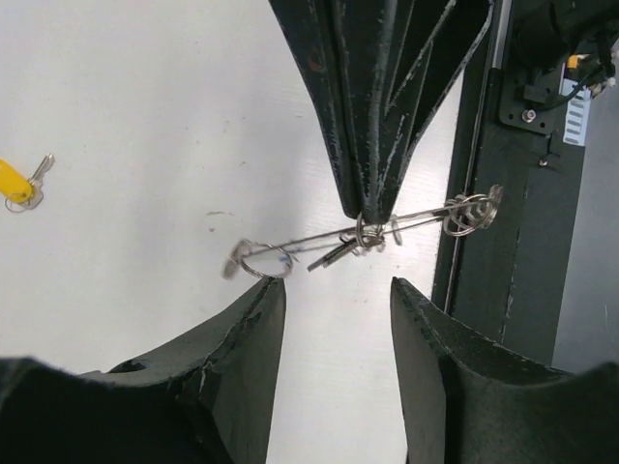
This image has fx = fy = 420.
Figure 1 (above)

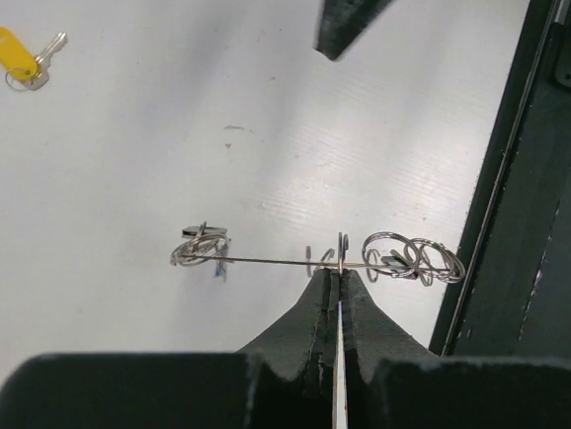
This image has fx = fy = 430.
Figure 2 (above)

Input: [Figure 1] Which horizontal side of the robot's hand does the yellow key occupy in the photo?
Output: Left.
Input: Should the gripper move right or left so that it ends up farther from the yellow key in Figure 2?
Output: Right.
